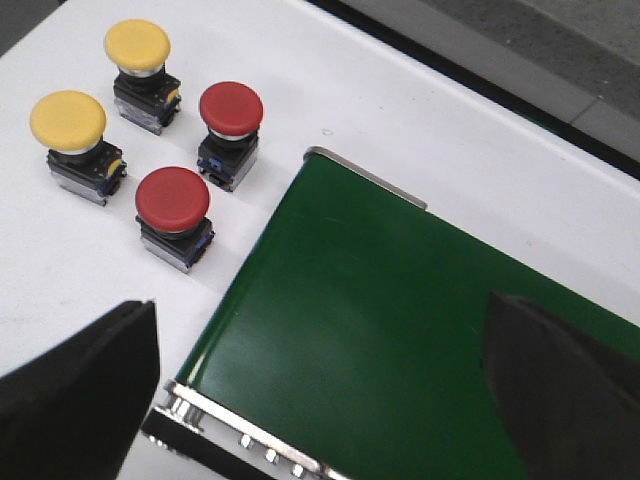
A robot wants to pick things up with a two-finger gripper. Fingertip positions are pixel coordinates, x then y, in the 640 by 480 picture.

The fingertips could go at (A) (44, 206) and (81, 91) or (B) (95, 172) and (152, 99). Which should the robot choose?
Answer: A

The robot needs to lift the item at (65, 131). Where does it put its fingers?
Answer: [[25, 164], [131, 133]]

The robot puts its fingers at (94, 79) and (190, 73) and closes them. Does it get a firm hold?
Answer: Yes

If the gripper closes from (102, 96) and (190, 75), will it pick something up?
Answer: Yes

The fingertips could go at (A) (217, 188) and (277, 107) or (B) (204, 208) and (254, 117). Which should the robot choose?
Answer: A

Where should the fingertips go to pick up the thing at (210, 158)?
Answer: [[182, 130], [274, 139]]

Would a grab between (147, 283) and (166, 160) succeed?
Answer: Yes

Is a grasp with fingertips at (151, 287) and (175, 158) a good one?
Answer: Yes

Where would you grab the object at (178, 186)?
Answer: [[121, 227], [228, 213]]

